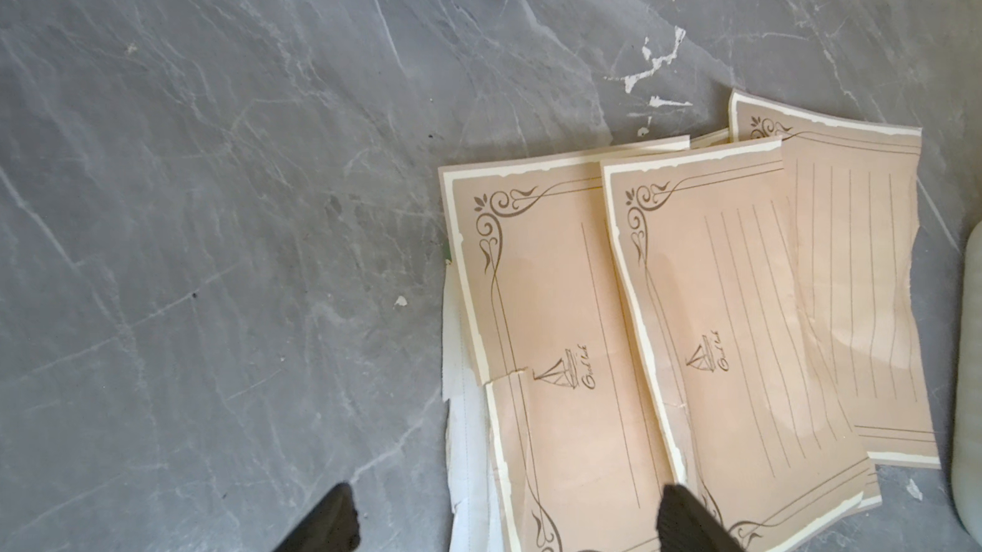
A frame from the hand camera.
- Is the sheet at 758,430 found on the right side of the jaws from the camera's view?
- yes
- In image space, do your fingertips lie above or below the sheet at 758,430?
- In the frame, the fingertips are below the sheet at 758,430.
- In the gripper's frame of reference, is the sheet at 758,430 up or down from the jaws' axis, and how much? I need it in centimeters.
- Move 7 centimeters down.
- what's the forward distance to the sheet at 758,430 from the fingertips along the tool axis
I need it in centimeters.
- Still 9 centimeters.
